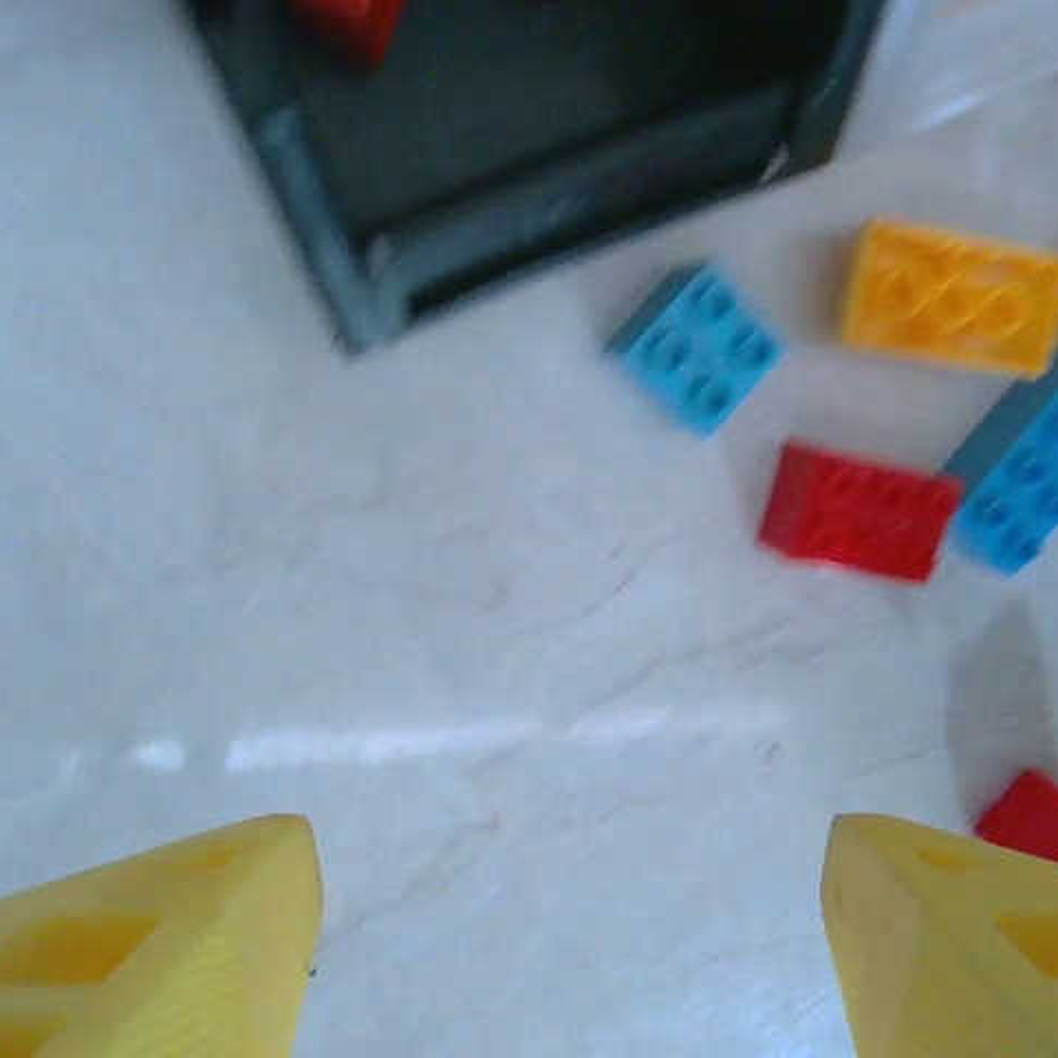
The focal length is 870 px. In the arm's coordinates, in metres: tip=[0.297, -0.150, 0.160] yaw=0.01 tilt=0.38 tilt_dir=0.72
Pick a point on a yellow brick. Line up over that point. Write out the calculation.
Yellow brick: at (946, 298)
Where the gripper would land: (408, 558)
Error right in the image ~ 0.143 m
Error up in the image ~ 0.067 m
Image right, in the arm's axes = (cos(yaw), sin(yaw)) = (cos(0.01), sin(0.01)) = (1.000, 0.010)
Image up, in the arm's axes = (-sin(yaw), cos(yaw)) = (-0.010, 1.000)
Move = error right * image right + error up * image up = 0.143 * (1.000, 0.010) + 0.067 * (-0.010, 1.000) = (0.142, 0.068) m
Target = tip + move = (0.297, -0.150) + (0.142, 0.068) = (0.439, -0.082) m
Length of the move = sqrt(0.142**2 + 0.068**2) = 0.157 m
Lined up to begin with (within 0.02 m)? 0.157 >= 0.02, so no
